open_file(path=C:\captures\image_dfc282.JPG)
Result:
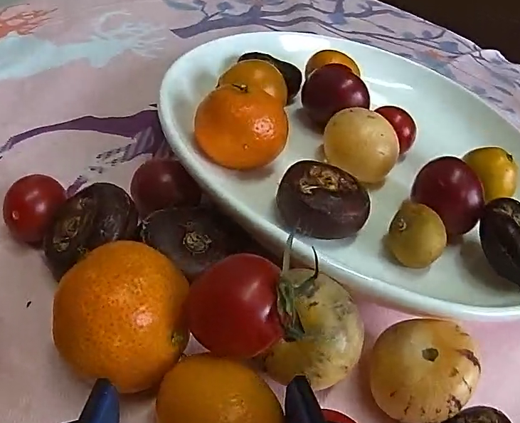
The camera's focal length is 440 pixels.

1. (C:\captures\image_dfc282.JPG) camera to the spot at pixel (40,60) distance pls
~0.304 m.
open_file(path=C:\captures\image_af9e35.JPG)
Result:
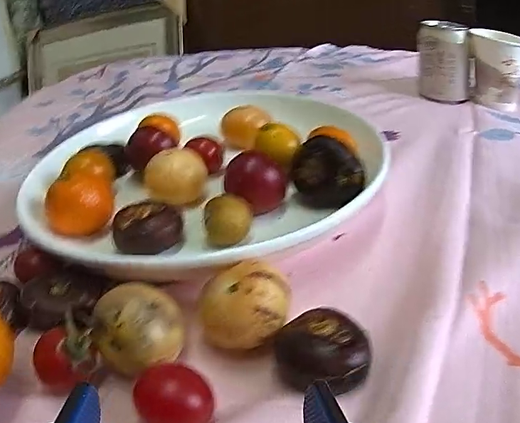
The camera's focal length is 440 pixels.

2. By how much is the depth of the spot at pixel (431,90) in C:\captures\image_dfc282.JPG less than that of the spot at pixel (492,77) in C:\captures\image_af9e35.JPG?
0.108 m.
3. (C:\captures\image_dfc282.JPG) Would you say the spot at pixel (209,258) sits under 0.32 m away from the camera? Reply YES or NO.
YES.
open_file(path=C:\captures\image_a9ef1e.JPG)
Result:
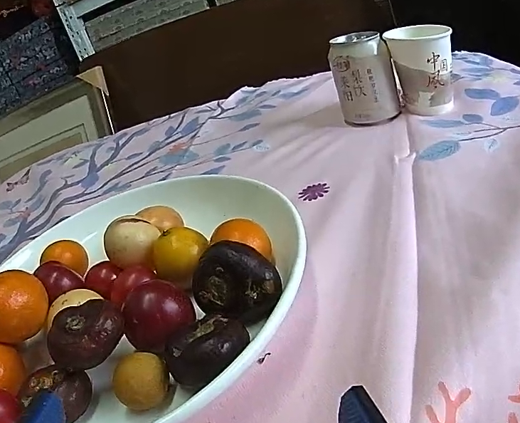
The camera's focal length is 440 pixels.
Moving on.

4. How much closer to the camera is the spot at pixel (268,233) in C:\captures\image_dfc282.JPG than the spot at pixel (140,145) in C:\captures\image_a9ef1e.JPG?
0.456 m.
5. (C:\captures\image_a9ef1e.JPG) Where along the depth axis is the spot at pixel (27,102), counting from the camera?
~1.271 m.
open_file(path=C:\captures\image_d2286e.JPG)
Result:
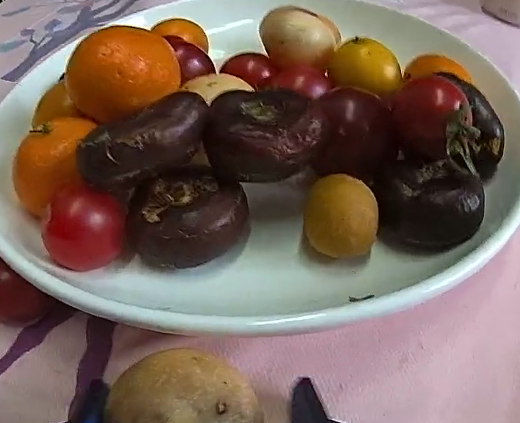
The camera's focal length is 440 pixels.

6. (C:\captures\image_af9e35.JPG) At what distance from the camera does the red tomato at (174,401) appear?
~0.144 m.
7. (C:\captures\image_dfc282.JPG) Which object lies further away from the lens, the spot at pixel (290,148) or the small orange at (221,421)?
The spot at pixel (290,148).
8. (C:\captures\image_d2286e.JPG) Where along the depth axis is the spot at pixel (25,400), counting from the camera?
~0.122 m.
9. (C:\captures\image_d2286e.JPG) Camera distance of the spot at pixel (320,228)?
~0.139 m.
